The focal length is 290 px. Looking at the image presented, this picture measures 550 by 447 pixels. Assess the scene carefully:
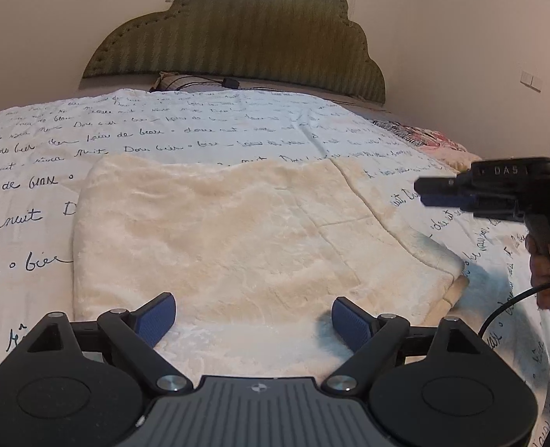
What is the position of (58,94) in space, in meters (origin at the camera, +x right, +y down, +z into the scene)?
(-1.046, -0.646, 1.016)

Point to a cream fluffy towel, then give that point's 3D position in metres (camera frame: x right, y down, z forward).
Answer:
[246, 227], at (-0.021, 0.003, 0.209)

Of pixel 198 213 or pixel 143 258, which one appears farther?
pixel 198 213

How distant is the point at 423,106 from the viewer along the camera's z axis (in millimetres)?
1961

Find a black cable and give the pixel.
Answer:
(514, 301)

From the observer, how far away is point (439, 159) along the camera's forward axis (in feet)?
2.728

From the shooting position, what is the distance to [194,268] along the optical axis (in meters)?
0.172

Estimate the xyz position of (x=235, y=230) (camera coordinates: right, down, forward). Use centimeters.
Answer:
(-2.8, 0.5, 20.4)

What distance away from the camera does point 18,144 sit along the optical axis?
0.946 ft

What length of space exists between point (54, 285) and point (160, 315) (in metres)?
0.096

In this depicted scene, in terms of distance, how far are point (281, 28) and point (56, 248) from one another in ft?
5.644

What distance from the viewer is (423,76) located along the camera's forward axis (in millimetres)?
1874

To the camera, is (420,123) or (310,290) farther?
(420,123)

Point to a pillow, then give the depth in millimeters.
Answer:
(176,81), 1089 millimeters

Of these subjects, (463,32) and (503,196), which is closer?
(503,196)

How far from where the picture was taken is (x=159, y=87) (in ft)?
3.773

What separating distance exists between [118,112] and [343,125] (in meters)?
0.494

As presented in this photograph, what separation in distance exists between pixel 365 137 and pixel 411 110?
6.107 feet

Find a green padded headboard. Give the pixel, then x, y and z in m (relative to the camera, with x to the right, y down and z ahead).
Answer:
[234, 40], at (-0.202, -0.992, 1.334)

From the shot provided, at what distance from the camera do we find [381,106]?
2.215m

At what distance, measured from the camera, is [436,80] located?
1.795 meters
